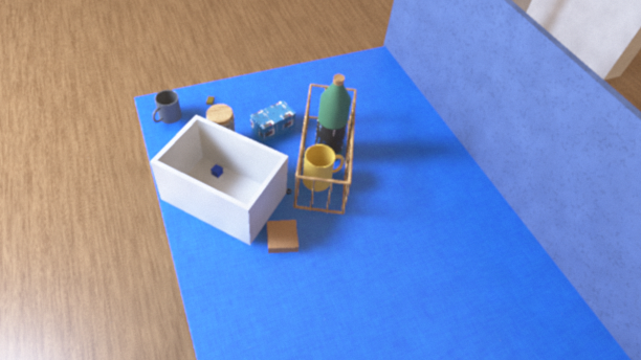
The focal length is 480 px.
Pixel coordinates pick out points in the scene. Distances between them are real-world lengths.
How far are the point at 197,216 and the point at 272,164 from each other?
25.5 cm

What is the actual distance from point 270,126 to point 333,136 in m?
0.216

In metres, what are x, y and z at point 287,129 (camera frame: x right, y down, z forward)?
(-0.109, -0.168, 1.553)

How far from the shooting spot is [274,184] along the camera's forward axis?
1274mm

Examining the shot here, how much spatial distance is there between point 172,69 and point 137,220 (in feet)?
3.230

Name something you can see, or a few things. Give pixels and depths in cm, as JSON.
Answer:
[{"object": "box", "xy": [282, 237], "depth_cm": 128.8}, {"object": "mug", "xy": [167, 111], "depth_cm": 149.0}, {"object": "bottle", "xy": [333, 115], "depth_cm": 132.7}]

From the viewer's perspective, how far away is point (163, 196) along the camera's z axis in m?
1.336

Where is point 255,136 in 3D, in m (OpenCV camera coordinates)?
(-0.213, -0.142, 1.534)

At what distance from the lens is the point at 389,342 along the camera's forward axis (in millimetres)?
1174

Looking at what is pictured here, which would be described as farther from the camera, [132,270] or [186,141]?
[132,270]

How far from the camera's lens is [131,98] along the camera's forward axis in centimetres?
243.1

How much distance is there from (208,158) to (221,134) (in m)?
0.154

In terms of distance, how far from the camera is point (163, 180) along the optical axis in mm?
1264

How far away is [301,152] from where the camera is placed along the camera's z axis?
1311 millimetres

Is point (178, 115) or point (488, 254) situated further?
point (178, 115)

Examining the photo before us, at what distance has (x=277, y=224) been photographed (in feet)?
4.298

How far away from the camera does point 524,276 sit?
1317mm
